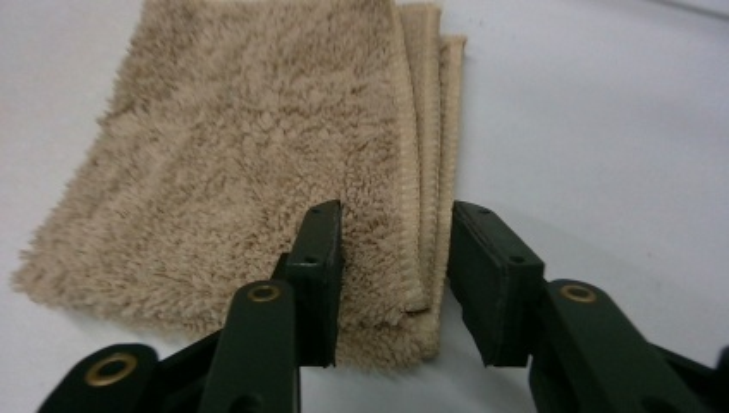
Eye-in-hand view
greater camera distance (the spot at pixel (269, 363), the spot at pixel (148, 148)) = the spot at pixel (148, 148)
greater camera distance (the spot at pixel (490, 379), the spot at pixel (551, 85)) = the spot at pixel (551, 85)
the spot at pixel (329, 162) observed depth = 121 mm
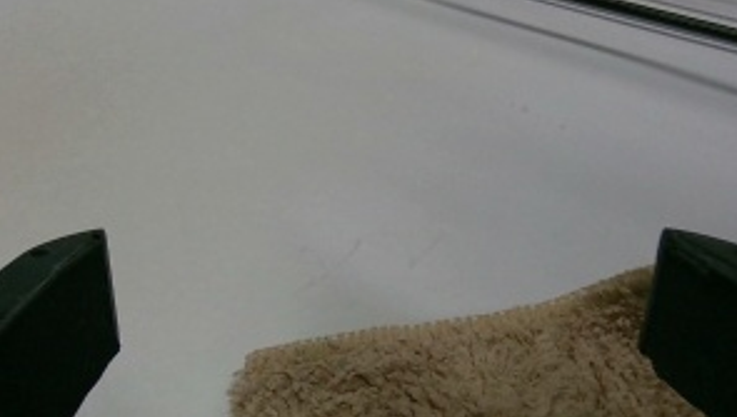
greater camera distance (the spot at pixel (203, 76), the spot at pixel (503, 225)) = the spot at pixel (203, 76)
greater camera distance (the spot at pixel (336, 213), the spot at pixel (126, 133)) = the spot at pixel (126, 133)
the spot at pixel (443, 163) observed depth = 191 mm
